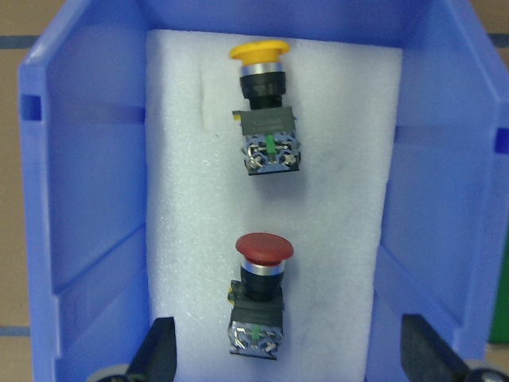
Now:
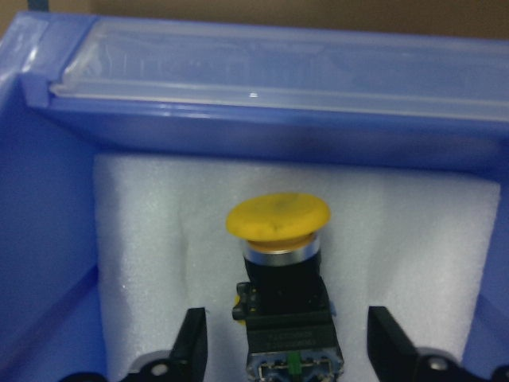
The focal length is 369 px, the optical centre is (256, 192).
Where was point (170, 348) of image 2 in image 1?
on the gripper
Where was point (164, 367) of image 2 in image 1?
on the gripper
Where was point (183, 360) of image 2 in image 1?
on the gripper
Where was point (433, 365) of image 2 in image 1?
on the gripper
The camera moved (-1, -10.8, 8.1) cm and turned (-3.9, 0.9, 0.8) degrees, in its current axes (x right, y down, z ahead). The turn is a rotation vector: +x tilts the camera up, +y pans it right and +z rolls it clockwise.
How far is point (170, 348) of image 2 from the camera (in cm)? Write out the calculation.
In image 1: it moves with the camera, so can't triangulate
Depth by eye: about 12.5 cm
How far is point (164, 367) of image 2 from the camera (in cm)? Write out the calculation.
In image 1: it moves with the camera, so can't triangulate
Depth by eye: about 11.6 cm
